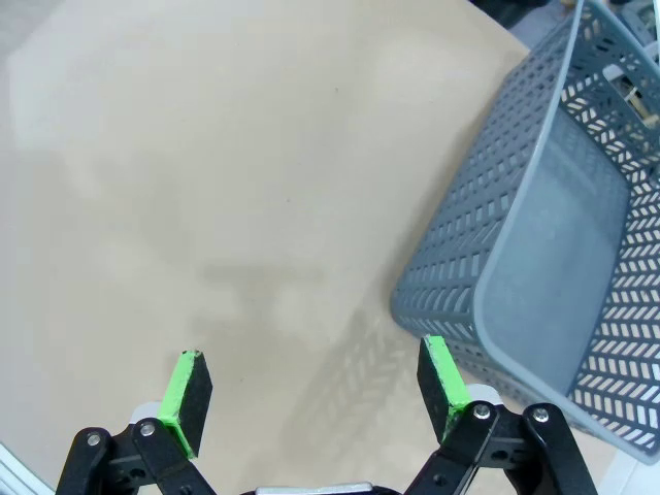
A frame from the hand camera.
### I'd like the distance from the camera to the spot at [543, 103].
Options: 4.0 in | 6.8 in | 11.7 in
6.8 in

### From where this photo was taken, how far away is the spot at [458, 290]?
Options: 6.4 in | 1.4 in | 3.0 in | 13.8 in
6.4 in

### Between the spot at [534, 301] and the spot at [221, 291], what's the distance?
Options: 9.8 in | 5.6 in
9.8 in

